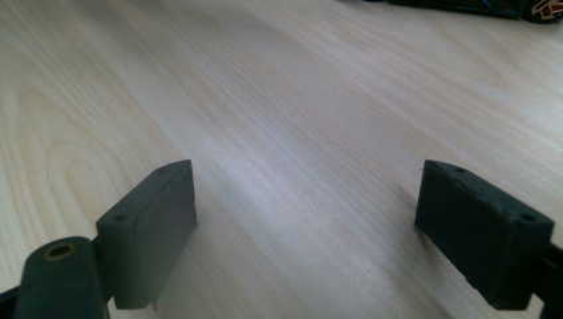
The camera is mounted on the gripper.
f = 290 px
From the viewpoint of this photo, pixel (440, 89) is 5.1 inches away.
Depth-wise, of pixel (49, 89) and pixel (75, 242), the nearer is pixel (75, 242).
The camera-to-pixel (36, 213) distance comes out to 4.1 inches.
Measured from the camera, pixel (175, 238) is 3.0 inches away.
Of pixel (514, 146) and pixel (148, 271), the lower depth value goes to pixel (148, 271).
